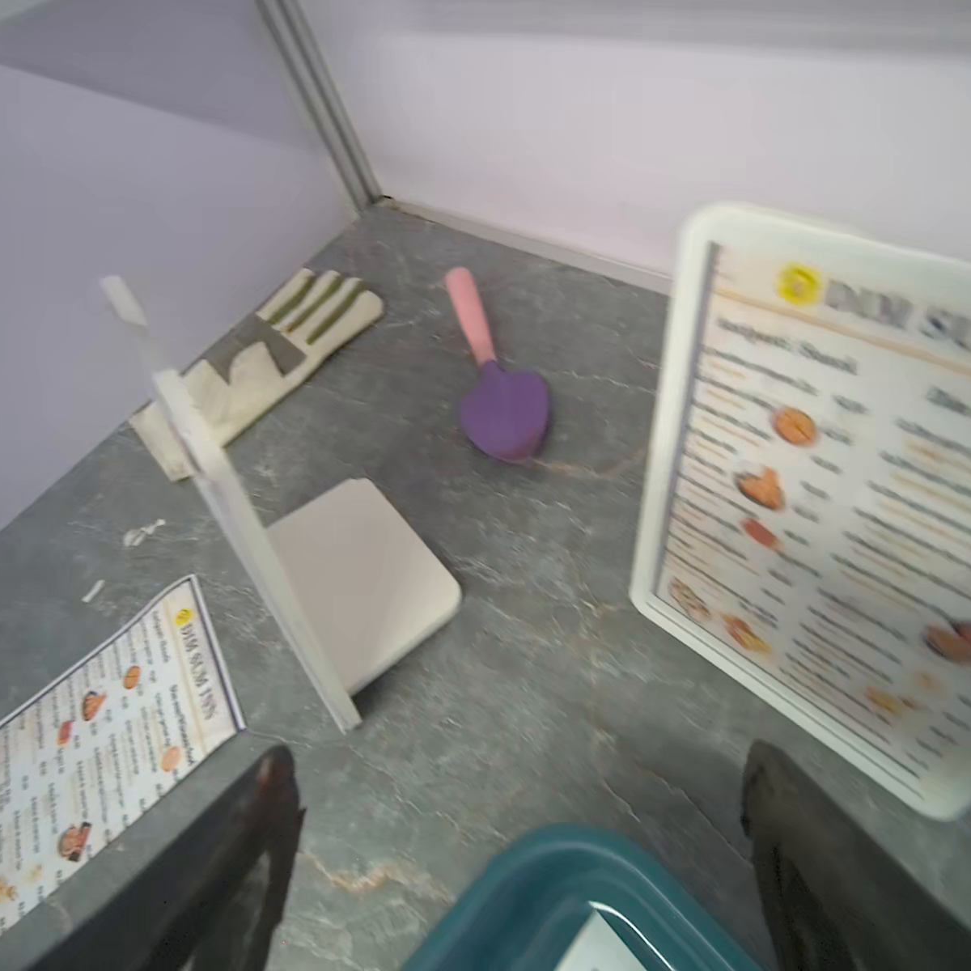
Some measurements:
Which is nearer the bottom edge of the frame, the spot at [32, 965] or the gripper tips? The spot at [32, 965] is nearer the bottom of the frame than the gripper tips.
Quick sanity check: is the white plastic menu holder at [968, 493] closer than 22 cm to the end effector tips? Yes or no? Yes
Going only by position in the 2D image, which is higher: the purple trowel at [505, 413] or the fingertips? In the 2D image, the purple trowel at [505, 413] appears higher than the fingertips.
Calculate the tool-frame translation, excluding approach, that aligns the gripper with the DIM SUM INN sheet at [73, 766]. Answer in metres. It's 0.302 m to the left and 0.243 m down in the gripper's frame.
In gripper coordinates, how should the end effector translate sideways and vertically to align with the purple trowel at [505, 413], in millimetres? In the gripper's own frame, pointing the fingers straight at the purple trowel at [505, 413] calls for a shift of 12 mm to the left and 65 mm down.
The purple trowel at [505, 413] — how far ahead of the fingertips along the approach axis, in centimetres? 34.3 cm forward.
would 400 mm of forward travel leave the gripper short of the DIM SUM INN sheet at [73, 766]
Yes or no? No
